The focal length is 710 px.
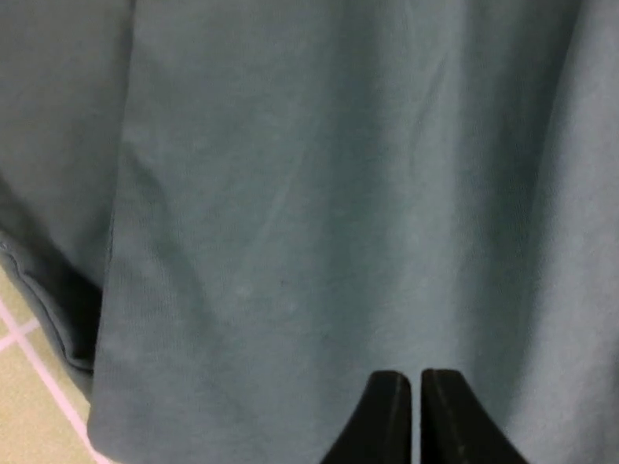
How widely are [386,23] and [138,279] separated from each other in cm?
9.6

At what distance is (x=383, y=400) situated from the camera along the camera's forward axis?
0.102 metres

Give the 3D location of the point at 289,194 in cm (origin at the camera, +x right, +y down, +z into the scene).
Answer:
(-0.6, -1.1, 20.1)

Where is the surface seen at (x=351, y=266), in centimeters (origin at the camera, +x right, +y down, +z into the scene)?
(1.2, 1.0, 19.9)

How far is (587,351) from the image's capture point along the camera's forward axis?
0.648ft

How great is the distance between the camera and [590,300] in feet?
0.649

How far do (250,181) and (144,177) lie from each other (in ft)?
0.093

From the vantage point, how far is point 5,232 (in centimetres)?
20.2

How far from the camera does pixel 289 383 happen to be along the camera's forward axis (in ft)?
0.654

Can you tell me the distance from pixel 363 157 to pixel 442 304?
4.8 cm

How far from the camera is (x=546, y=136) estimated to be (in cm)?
19.8

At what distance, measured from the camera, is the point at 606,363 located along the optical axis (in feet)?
0.646

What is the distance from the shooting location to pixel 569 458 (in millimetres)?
196

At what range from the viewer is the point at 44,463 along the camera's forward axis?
0.208m

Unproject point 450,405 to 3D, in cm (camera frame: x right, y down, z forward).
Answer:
(2.0, 2.4, 9.8)

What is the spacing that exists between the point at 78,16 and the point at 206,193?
6.1cm

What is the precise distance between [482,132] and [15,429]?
0.155 metres

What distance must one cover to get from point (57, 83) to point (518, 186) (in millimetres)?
131
